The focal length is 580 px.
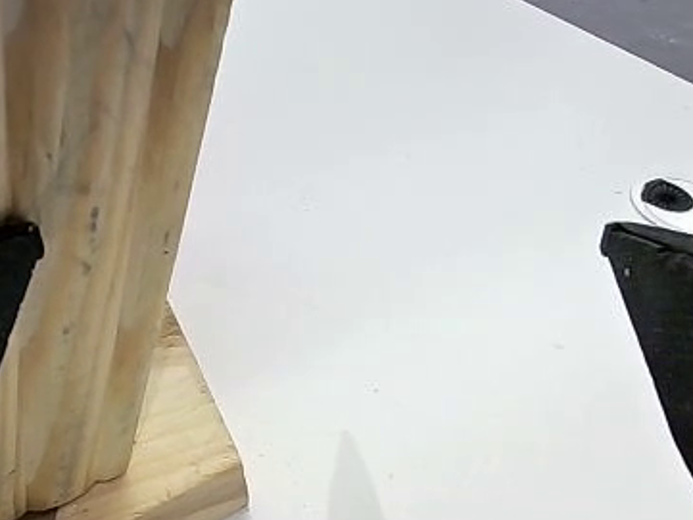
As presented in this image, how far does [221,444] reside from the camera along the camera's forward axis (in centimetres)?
19.0

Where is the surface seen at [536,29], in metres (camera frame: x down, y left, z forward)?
(-0.204, -0.167, 0.509)

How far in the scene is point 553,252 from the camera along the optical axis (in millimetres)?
303

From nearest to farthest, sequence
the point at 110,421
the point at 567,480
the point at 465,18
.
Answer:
the point at 110,421, the point at 567,480, the point at 465,18

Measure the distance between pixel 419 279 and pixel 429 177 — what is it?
0.279 feet

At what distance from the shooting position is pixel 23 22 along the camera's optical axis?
0.264 feet

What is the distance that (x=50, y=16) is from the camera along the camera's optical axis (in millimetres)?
82

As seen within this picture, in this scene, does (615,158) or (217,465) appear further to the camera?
(615,158)

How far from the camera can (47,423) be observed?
0.143 m

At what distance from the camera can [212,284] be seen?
0.894ft

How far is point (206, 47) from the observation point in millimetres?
101

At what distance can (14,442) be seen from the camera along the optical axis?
5.69 inches

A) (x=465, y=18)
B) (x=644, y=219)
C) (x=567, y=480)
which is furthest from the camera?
(x=465, y=18)

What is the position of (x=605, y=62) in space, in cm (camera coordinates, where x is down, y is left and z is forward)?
(-15.9, -20.7, 46.9)

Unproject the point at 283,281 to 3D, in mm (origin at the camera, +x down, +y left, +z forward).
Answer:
(10, 30, 278)

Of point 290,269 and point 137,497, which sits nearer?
point 137,497

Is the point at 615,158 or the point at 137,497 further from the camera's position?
the point at 615,158

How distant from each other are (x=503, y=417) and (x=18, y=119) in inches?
7.92

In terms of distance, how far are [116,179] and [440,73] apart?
1.244 feet

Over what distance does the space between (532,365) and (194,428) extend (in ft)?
0.459

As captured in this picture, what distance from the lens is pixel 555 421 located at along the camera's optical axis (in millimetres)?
234

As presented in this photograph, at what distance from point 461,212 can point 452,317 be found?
7.8cm

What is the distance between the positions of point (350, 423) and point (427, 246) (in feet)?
0.355
